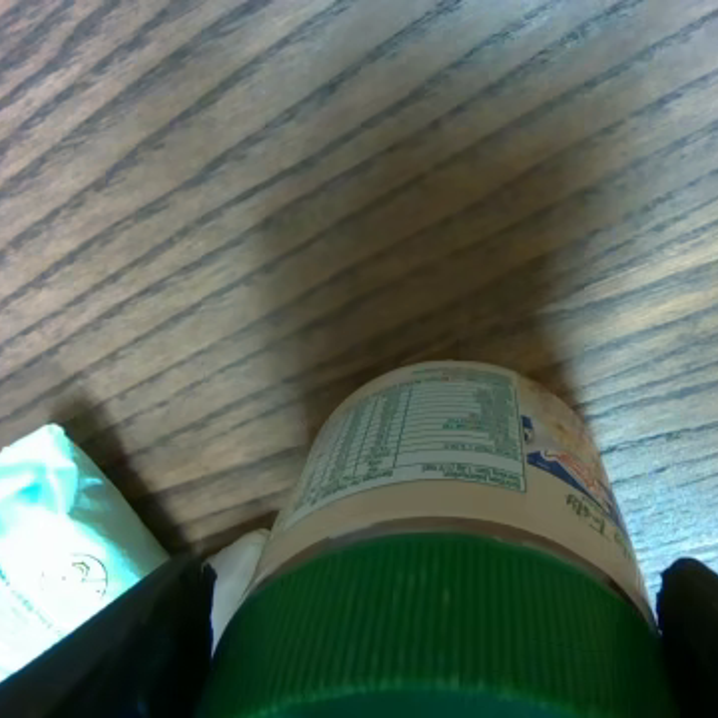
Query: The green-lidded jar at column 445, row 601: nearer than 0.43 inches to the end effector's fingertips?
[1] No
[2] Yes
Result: 1
